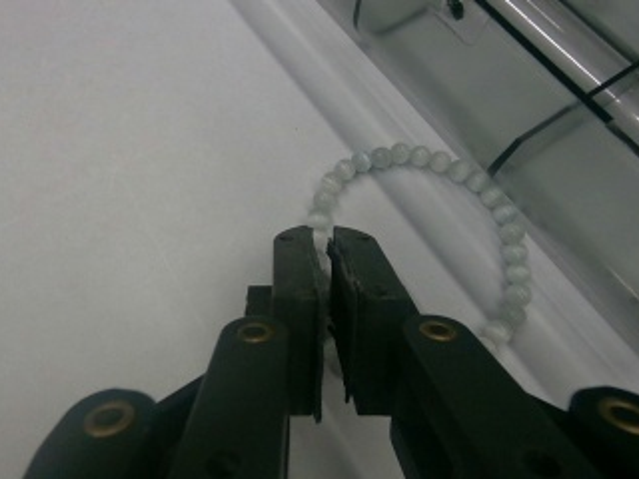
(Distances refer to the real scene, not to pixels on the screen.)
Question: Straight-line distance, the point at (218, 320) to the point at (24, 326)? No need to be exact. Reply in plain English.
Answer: The straight-line distance between the point at (218, 320) and the point at (24, 326) is 49 mm.

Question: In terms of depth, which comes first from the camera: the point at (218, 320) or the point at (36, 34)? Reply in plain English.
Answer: Comparing the point at (218, 320) with the point at (36, 34), the nearer to the camera is the point at (218, 320).

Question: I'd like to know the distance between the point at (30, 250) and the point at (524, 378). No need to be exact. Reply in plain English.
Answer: Straight-line distance, the point at (30, 250) to the point at (524, 378): 131 mm.

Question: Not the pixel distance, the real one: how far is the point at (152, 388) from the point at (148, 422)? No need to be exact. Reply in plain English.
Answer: Between the point at (152, 388) and the point at (148, 422), the distance is 54 mm.

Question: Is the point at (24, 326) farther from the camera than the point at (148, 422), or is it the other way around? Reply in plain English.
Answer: Out of the point at (24, 326) and the point at (148, 422), the one further from the camera is the point at (24, 326).

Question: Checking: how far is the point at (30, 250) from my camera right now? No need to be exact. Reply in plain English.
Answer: The camera is separated from the point at (30, 250) by 110 mm.

